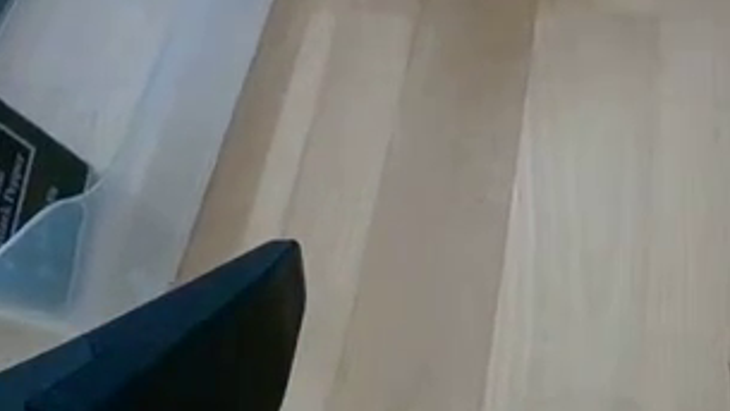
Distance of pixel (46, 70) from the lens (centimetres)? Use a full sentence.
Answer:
Pixel (46, 70) appears at a camera distance of 34.3 centimetres.
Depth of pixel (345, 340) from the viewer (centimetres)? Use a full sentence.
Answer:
Measured from the camera, pixel (345, 340) is 26.2 centimetres away.
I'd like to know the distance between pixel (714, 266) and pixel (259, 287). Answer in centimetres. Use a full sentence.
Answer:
Measured in 3D, the distance from pixel (714, 266) to pixel (259, 287) is 18.8 centimetres.
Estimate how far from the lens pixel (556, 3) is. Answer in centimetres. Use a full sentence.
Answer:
In this image, the depth of pixel (556, 3) is roughly 29.2 centimetres.
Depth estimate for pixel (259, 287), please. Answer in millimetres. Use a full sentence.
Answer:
Pixel (259, 287) is at a depth of 94 millimetres.
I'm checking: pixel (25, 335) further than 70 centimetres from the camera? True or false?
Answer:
False.
